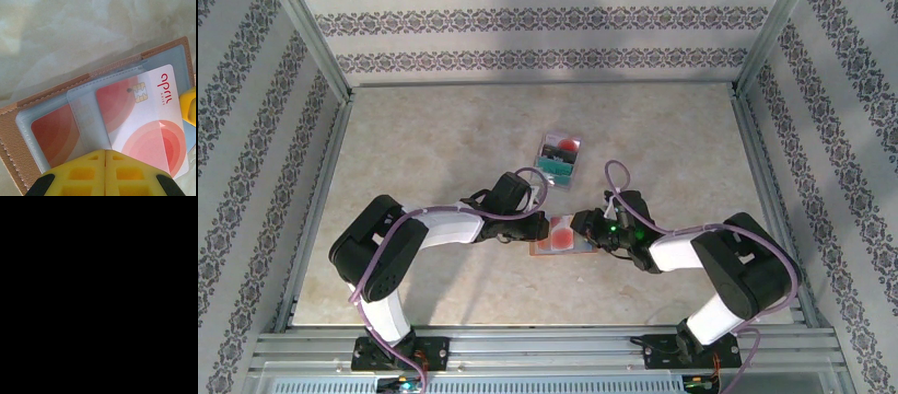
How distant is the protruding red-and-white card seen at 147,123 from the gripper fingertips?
0.03 m
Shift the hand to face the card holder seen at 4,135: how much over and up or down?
Left: 0.05 m, up: 0.02 m
